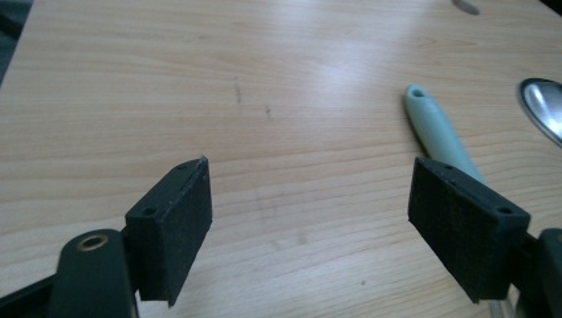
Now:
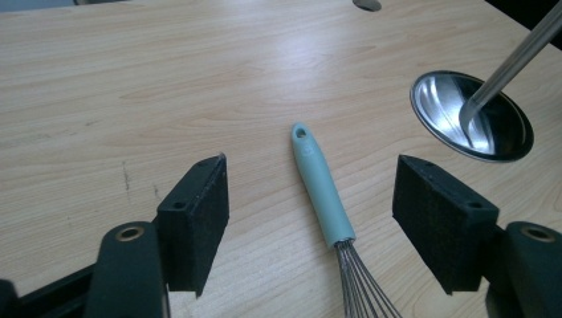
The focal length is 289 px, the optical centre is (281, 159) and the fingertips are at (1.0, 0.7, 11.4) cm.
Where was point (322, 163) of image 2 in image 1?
[446, 122]
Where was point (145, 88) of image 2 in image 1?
[256, 21]
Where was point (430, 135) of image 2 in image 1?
[540, 134]
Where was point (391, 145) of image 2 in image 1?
[502, 132]
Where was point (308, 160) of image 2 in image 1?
[431, 116]
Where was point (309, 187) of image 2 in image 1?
[431, 143]
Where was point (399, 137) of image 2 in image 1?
[509, 127]
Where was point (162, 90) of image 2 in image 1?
[272, 27]
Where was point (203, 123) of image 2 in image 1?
[313, 65]
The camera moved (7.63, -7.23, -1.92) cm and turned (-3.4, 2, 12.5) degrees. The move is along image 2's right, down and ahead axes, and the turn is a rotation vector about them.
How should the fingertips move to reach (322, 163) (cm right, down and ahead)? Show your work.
In image 1: (446, 122)
Lens distortion: small
Without the rotation = (446, 122) rotated by (3.4, -2, -12.5) degrees = (421, 72)
Shift in x = 421 - 322 = 99 px
Pixels from centre = 421 - 281 = 140 px
Depth = (focal length · move right - pixels from centre · move ahead) / shift = (289 · 7.63 - 140 · (-1.92)) / 99 = (2205.07 - (-268.8)) / 99 = 2473.87 / 99 = 25.0 cm
Right of the camera = (x - centre x) · depth / focal length = (322 - 281) · 25.0 / 289 = 3.5 cm
Down from the camera = (y - centre y) · depth / focal length = (163 - 159) · 25.0 / 289 = 0.3 cm
Offset = (right, down, depth) - fingertips = (3.5, 0.3, 25.0) - (1.0, 0.7, 11.4) = (2.5, -0.4, 13.6) cm
Between the fingers? no
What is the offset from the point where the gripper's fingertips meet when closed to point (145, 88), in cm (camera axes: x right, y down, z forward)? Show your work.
In image 1: (256, 21)
Lens distortion: small
Without the rotation = (256, 21) rotated by (3.4, -2, -12.5) degrees = (213, 9)
Shift in y = 9 - 88 = -79 px
Pixels from centre = 9 - 159 = -150 px
Depth = (focal length · move down - pixels from centre · move ahead) / shift = (289 · (-7.23) - (-150) · (-1.92)) / (-79) = (-2089.47 - 288) / (-79) = -2377.47 / (-79) = 30.1 cm
Right of the camera ≈ -14.3 cm
Down from the camera ≈ -7.5 cm
Offset = (right, down, depth) - fingertips = (-14.3, -7.5, 30.1) - (1.0, 0.7, 11.4) = (-15.3, -8.2, 18.7) cm
Between the fingers? no
